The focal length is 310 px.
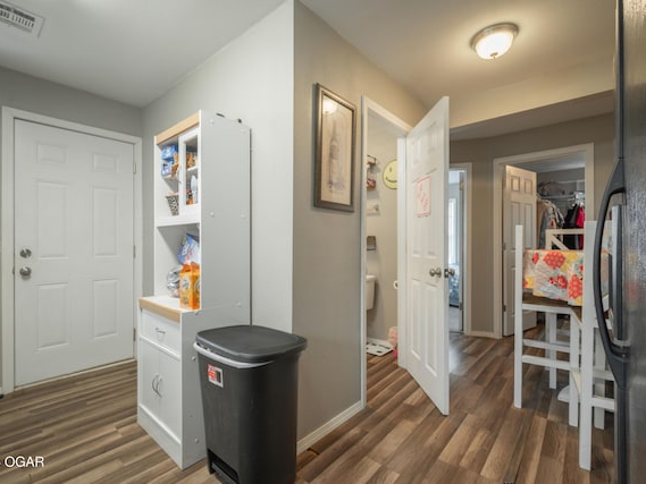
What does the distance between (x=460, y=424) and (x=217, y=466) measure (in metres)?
1.43

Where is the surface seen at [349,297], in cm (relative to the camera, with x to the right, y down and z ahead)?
(17, 37, 204)

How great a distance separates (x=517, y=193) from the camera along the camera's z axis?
149 inches

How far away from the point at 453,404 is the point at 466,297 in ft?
6.11

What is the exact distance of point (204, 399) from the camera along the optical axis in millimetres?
1460

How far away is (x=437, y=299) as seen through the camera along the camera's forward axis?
6.76 ft

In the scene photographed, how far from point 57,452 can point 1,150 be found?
2.19 m

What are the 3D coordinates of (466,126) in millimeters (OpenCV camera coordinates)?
(1363, -1103, 2964)

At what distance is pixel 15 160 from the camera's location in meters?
2.41

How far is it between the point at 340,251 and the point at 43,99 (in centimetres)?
272

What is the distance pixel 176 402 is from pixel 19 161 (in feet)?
7.64

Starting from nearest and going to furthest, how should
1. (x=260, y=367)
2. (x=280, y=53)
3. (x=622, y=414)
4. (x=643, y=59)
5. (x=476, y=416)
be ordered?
(x=643, y=59), (x=622, y=414), (x=260, y=367), (x=280, y=53), (x=476, y=416)

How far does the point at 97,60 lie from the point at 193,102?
699 millimetres

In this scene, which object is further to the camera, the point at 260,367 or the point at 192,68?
the point at 192,68

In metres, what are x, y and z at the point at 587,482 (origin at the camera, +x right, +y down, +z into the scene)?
(1.23, 1.12, 1.45)

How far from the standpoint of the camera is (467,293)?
3773 mm

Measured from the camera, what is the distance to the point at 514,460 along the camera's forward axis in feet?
5.27

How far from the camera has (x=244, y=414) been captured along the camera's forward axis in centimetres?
129

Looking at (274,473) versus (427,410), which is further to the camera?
(427,410)

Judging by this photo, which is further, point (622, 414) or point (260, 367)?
point (260, 367)

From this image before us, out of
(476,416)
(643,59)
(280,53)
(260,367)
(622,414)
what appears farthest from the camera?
(476,416)

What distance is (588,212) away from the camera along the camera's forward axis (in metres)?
3.10

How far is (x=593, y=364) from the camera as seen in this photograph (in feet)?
5.54
